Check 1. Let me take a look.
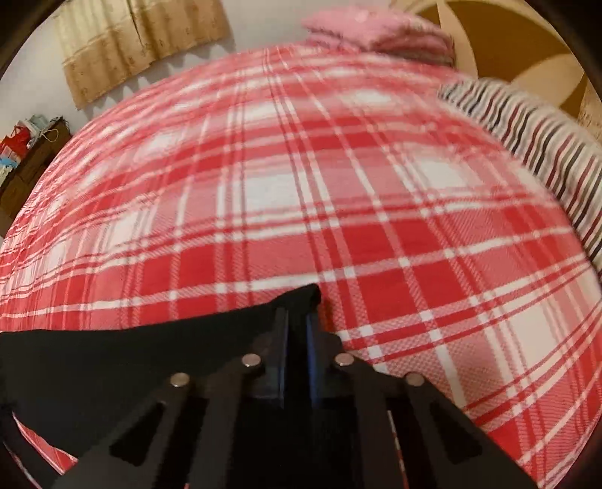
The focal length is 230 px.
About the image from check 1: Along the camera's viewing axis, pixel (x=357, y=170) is 20.0 cm out.
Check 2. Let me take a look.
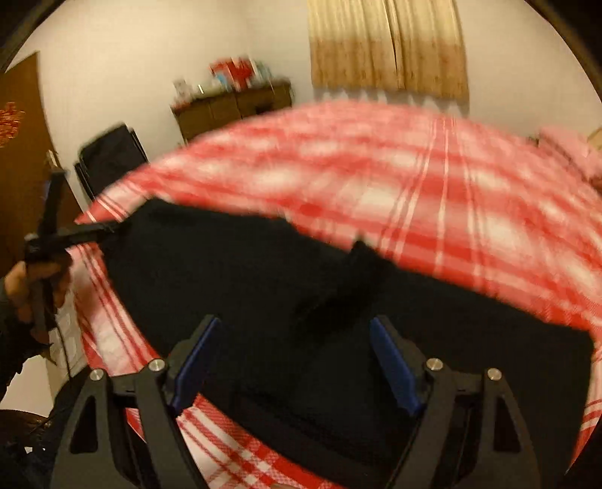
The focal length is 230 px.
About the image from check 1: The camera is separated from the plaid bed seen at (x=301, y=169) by 20.9 cm.
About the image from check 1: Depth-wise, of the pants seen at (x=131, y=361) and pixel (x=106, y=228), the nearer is the pants seen at (x=131, y=361).
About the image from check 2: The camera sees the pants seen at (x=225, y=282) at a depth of 18.0 cm.
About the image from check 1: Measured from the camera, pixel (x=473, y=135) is 22.3 cm away.
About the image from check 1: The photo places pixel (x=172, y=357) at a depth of 12.4 cm.
